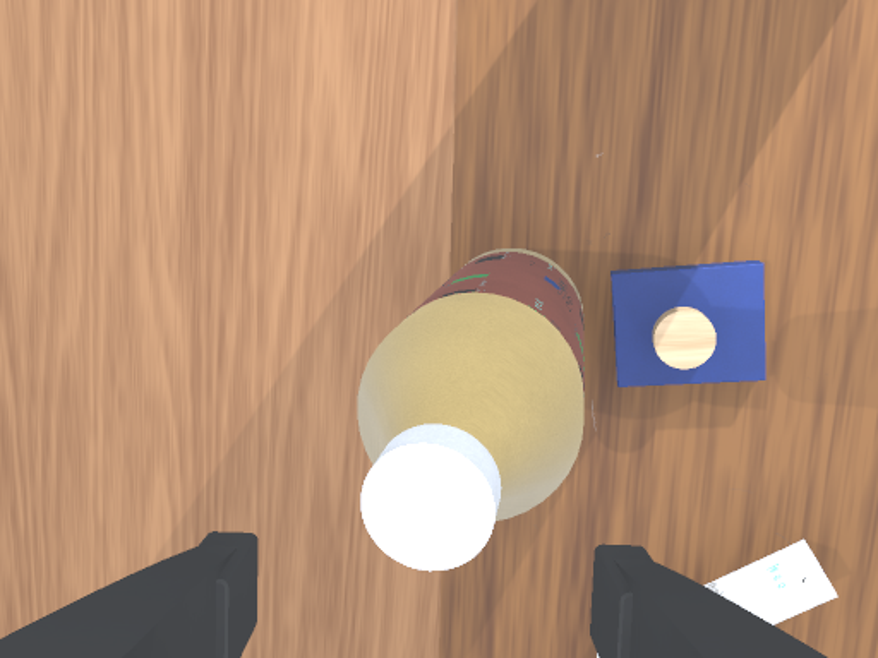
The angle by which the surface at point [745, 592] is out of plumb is 0 deg.
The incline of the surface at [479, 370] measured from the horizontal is 64 deg.
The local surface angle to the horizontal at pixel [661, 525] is 0 deg.
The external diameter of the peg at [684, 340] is 2.6 cm.
